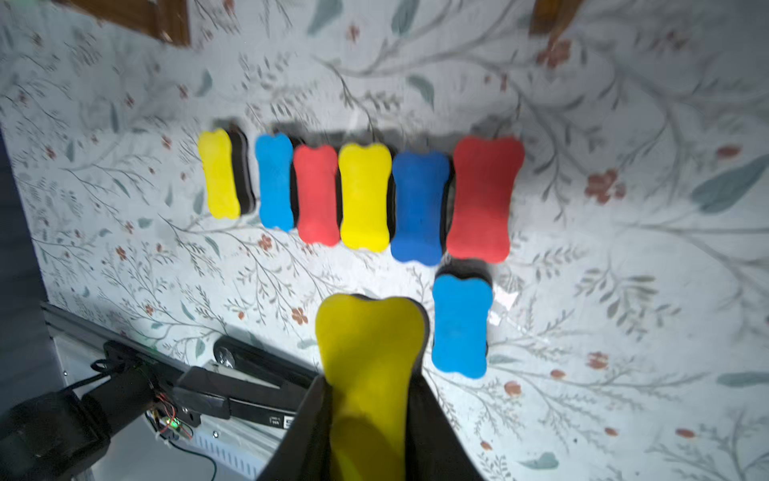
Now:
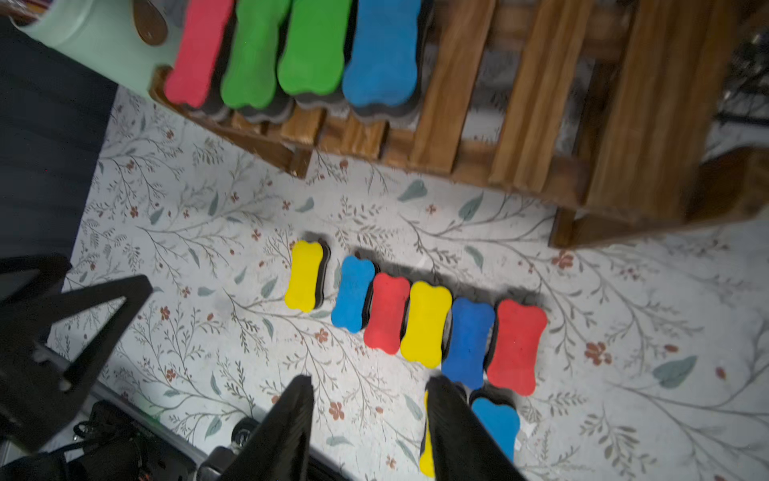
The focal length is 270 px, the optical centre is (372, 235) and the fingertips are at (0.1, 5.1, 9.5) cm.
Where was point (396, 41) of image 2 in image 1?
out of view
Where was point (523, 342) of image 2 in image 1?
[490, 195]
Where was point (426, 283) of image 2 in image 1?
[356, 146]
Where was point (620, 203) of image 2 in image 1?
out of view
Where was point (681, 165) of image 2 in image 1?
out of view
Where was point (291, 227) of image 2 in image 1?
[197, 119]
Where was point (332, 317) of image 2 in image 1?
[261, 219]
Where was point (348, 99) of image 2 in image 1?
out of view
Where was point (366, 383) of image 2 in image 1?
[321, 283]
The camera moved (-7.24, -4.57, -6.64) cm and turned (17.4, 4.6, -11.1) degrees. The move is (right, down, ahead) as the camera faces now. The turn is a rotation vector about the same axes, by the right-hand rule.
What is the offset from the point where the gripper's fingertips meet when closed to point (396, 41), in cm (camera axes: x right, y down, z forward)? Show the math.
Same point in image 1: out of view, so can't triangulate
Estimated depth: about 13.1 cm
Right of the camera: about 1.2 cm
Down from the camera: about -8.8 cm
From the fingertips = (right, down, depth) - fingertips = (1.2, -8.8, 13.1) - (0.1, 5.1, 9.5) = (1.1, -13.9, 3.6) cm
Between the fingers? no
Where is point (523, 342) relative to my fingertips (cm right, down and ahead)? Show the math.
Same point in image 1: (490, 195)
Lens distortion: small
With the camera's turn undone = (490, 195) rotated by (-17.4, -4.6, 11.1) degrees = (464, 298)
Disparity in x = 464 - 523 = -59 px
Pixels from centre = 464 - 372 = 92 px
Depth = (focal length * move right - pixels from centre * move ahead) / disparity = (270 * (-7.24) - 92 * (-6.64)) / (-59) = (-1954.8 - (-610.88)) / (-59) = -1343.92 / (-59) = 22.8 cm
Right of the camera: about 12.9 cm
Down from the camera: about 8.4 cm
From the fingertips = (right, down, depth) - fingertips = (12.9, 8.4, 22.8) - (0.1, 5.1, 9.5) = (12.8, 3.3, 13.3) cm
Between the fingers? no
